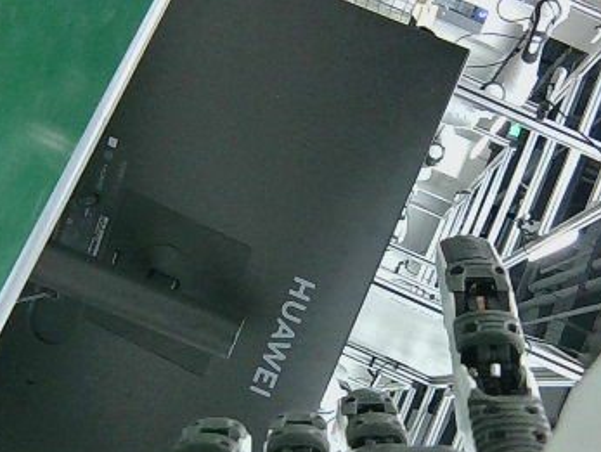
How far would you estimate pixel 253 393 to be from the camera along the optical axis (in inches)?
26.37

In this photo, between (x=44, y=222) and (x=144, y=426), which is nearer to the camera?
(x=44, y=222)

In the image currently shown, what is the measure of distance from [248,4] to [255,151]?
11.4cm

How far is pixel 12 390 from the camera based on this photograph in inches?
28.71

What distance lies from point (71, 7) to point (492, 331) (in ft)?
0.50

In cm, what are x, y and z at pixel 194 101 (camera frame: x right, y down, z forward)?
(-8.4, -10.0, 65.0)

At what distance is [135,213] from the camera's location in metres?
0.67

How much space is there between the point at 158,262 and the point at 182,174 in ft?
0.25

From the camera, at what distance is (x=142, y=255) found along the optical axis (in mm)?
676

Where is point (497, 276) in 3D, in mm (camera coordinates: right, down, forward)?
(52, 13, 209)

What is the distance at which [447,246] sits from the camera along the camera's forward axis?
0.22 m

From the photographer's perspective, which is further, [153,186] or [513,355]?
[153,186]

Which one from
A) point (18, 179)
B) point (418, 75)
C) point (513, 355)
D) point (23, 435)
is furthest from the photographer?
point (23, 435)

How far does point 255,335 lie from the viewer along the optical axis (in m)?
0.66

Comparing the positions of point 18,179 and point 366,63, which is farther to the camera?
point 366,63

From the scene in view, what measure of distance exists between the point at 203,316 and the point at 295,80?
19.6 cm

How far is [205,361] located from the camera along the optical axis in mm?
672

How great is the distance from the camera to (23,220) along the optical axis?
0.891 feet

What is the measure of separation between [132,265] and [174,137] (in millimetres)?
114

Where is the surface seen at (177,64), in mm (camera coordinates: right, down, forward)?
(-98, -128, 649)

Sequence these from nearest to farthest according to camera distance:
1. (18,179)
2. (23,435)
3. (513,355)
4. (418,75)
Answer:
(513,355) < (18,179) < (418,75) < (23,435)

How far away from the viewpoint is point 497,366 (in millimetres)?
190

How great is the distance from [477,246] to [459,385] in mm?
40
